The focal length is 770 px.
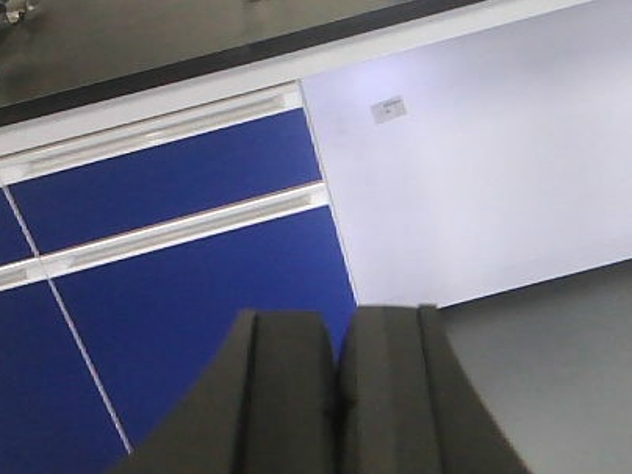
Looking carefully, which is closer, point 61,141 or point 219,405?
point 219,405

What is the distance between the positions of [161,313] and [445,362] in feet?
3.383

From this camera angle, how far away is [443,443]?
0.085 metres

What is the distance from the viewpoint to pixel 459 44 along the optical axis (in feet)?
4.297

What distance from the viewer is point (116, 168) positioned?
3.257ft

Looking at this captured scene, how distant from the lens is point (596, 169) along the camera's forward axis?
1.455 metres

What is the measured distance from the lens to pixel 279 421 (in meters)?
0.093

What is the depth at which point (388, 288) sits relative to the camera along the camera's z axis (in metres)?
1.550

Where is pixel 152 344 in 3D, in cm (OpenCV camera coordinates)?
(-23.2, 15.2, 112.4)

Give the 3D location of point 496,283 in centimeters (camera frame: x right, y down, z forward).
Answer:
(36.5, 9.5, 156.6)

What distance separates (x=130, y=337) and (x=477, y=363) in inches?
26.14

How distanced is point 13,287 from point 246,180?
1.126ft

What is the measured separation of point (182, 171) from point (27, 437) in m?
0.484

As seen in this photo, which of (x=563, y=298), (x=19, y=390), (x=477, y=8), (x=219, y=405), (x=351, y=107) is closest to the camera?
(x=219, y=405)

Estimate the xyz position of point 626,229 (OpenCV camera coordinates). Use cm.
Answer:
(61.6, -1.5, 152.8)

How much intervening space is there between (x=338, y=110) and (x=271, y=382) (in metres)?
1.277

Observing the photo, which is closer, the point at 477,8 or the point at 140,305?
the point at 477,8

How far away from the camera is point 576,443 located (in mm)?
1258

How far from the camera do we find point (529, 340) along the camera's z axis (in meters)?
1.475

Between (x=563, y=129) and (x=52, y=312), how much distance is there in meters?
0.930

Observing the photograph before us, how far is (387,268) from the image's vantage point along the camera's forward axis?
60.09 inches

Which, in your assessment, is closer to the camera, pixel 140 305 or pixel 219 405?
pixel 219 405

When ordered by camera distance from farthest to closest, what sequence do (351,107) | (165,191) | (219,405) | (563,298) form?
1. (563,298)
2. (351,107)
3. (165,191)
4. (219,405)
